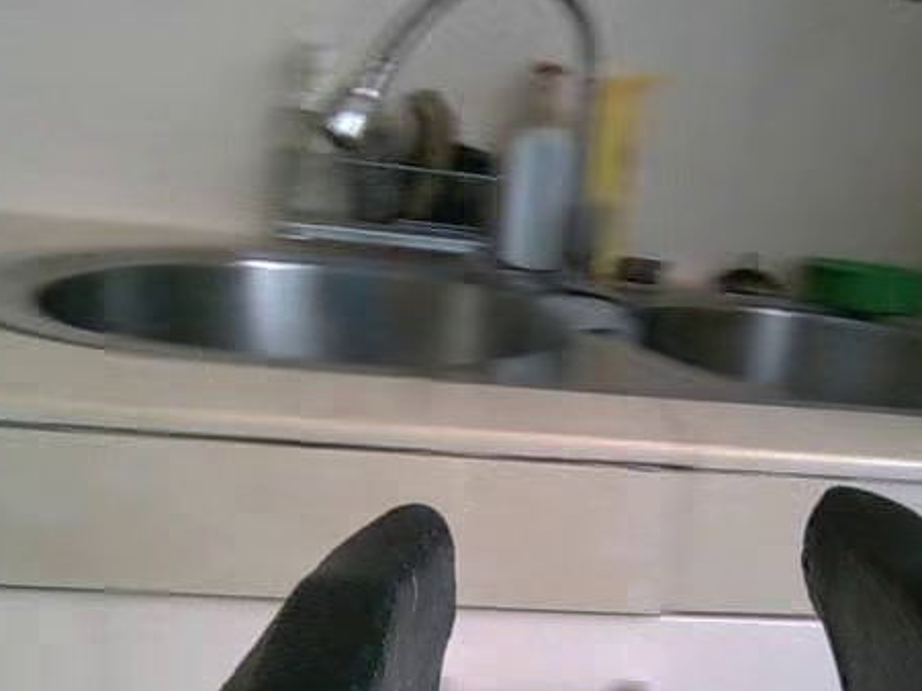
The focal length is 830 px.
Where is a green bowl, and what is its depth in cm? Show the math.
Position in the image: (867, 289)
Edge pixels: (863, 319), (869, 263)
Apparent size = √((869 - 863)² + (319 - 263)²) = 56 px
Actual size ≈ 5.7 cm
Distance from the camera = focal length × actual size / apparent size = 830 × 5.7 / 56 = 84.5 cm
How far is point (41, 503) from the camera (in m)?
0.316
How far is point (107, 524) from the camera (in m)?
0.323
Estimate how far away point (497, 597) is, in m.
0.359
